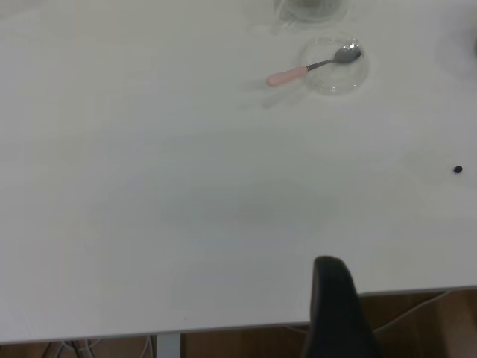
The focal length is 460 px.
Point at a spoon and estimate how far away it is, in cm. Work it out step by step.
Location: (348, 54)
Endpoints: (269, 85), (359, 49)
Span in pixels = √((359 - 269)² + (85 - 49)²) = 97 px
Physical span ≈ 12.8 cm
Distance from the camera = focal length · physical span / span in pixels = 460 · 12.8 / 97 = 60.7 cm
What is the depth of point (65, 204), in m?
0.512
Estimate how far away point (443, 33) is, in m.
0.600
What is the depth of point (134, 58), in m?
0.598
